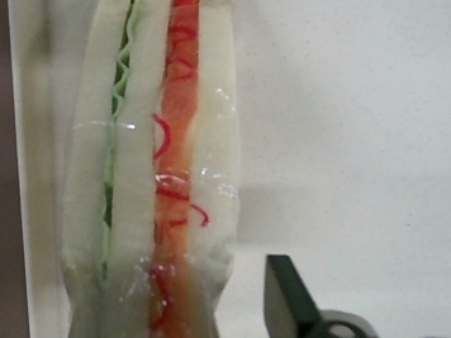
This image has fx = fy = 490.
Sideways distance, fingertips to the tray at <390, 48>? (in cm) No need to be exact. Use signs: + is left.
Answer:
-10
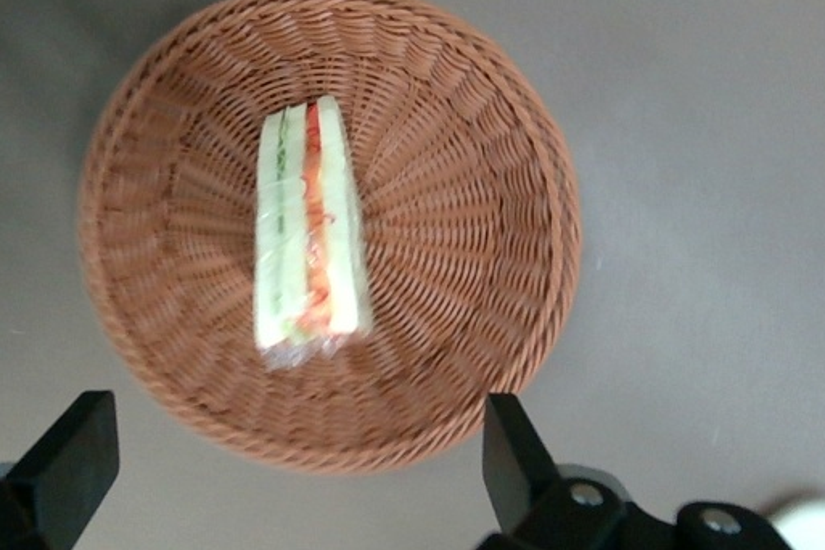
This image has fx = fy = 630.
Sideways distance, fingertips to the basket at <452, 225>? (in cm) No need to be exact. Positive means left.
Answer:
-8
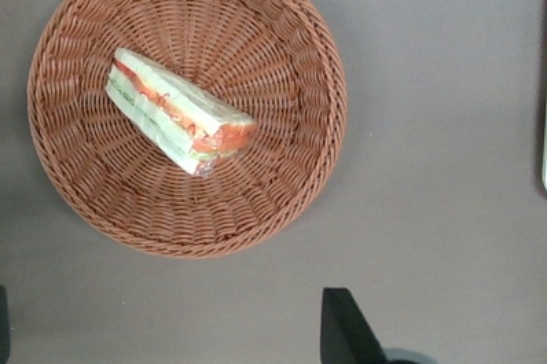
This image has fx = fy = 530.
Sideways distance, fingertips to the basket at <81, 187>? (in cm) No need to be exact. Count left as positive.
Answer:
+11
